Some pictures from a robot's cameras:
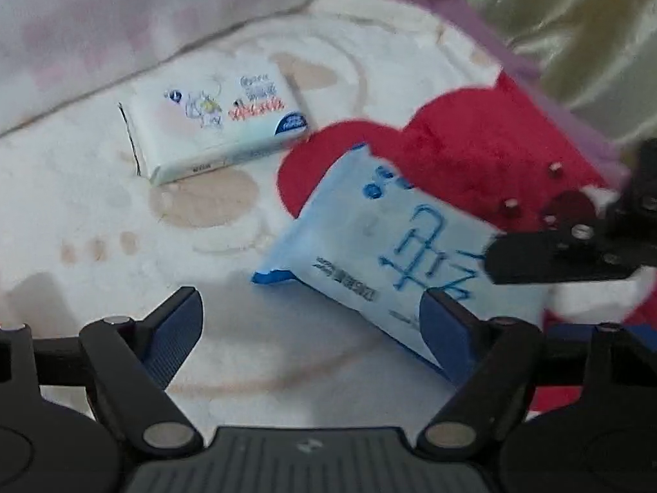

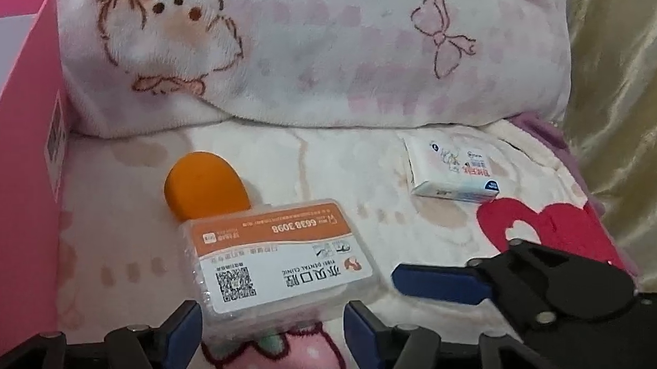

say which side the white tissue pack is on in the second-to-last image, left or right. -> left
